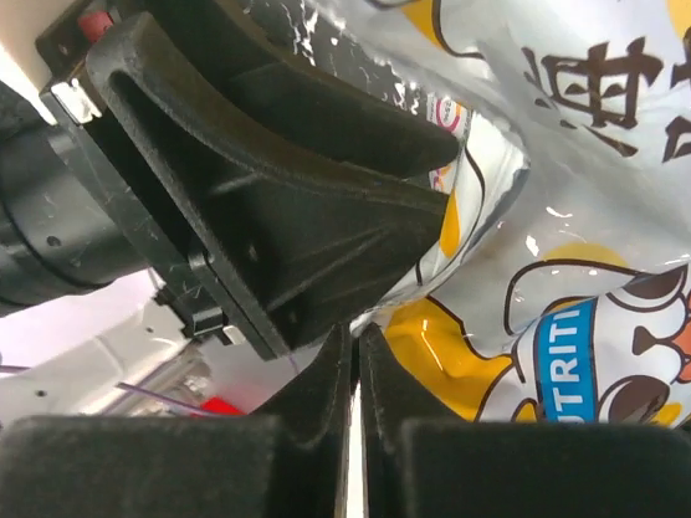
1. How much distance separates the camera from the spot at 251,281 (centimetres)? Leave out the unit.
14
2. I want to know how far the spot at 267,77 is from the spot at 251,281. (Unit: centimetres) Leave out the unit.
7
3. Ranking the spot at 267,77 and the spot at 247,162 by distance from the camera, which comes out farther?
spot at 267,77
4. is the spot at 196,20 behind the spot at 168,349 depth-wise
no
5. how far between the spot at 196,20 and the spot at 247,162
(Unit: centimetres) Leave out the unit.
6
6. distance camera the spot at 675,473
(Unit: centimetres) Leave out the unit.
3
